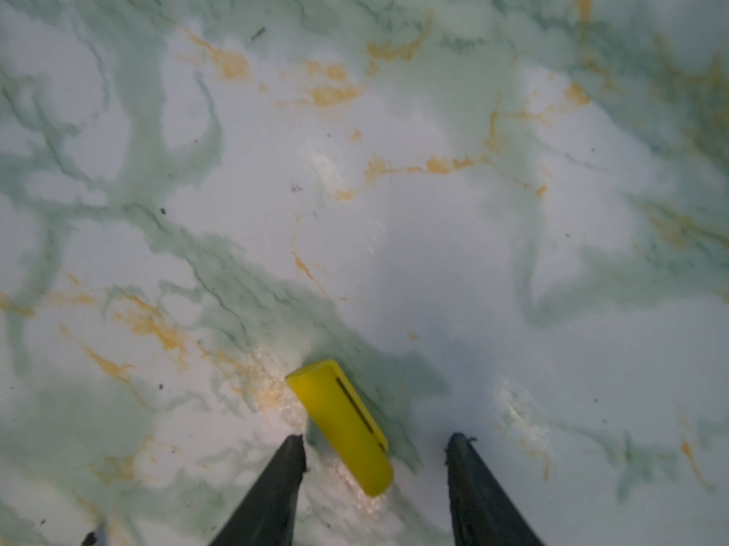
In reality, the yellow pen cap is 1.4 cm wide.
The longest visible dimension of the yellow pen cap is 4.1 cm.
The distance from the camera to the yellow pen cap is 9.1 cm.
